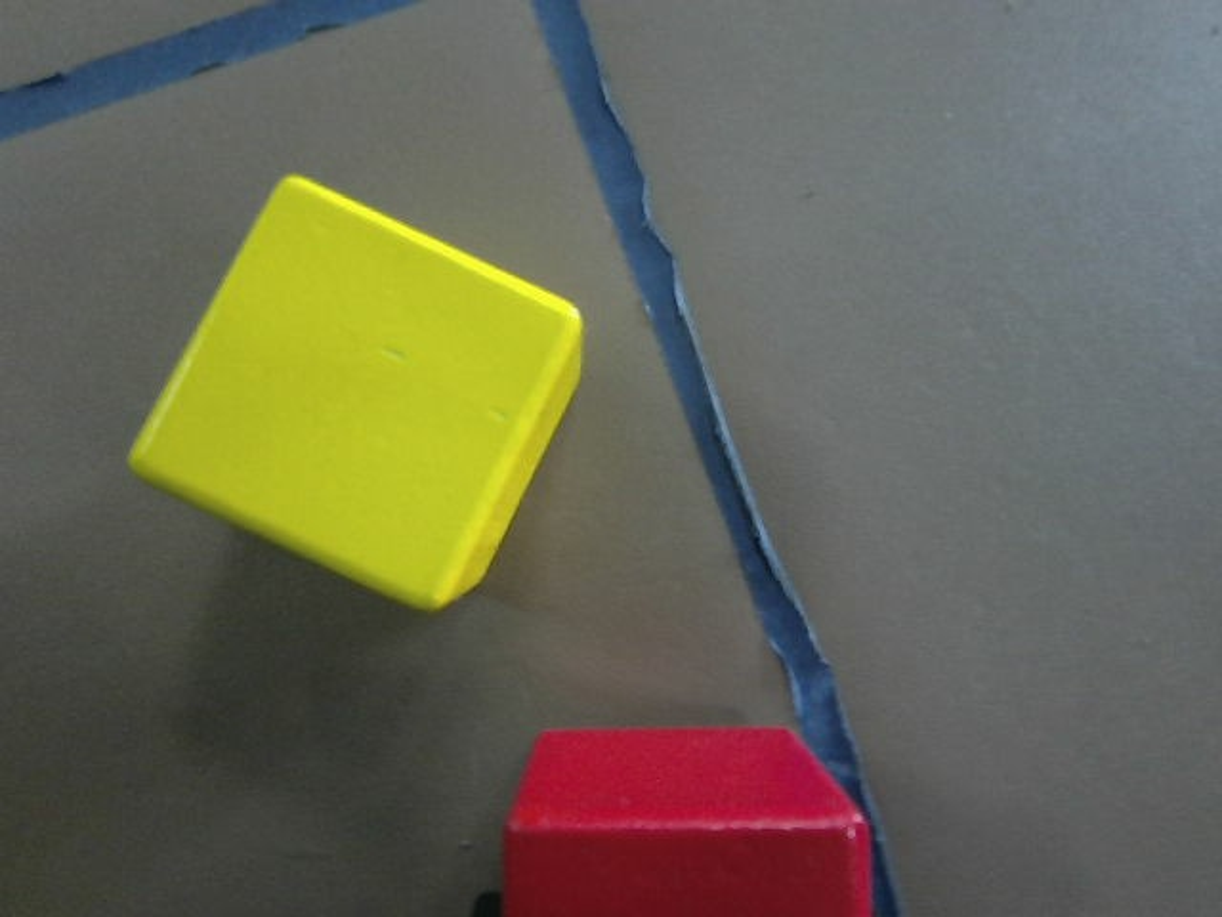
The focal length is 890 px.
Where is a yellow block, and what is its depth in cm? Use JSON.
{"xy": [363, 402], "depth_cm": 12.7}
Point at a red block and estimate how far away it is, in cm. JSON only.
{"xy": [634, 822], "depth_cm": 12.0}
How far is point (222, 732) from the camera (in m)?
0.17
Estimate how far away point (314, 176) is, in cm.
18.0
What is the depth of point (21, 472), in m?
0.17
